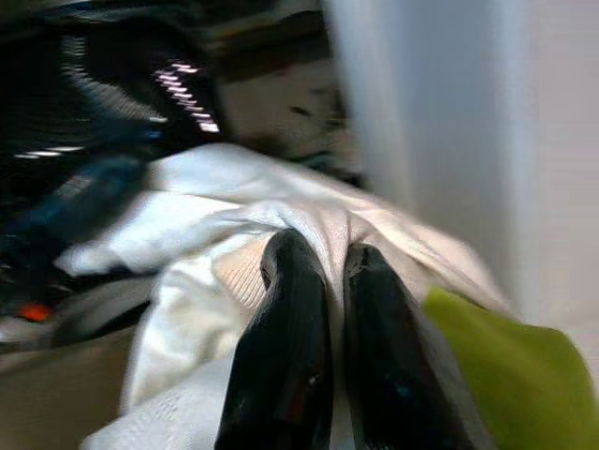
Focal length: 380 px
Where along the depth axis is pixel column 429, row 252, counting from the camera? 0.118m
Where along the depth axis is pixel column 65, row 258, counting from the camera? 0.176m
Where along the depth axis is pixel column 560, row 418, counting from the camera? 0.084m
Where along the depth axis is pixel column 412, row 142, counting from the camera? 0.305m
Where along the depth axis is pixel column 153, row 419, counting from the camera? 0.101m
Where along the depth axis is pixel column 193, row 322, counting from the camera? 0.124m
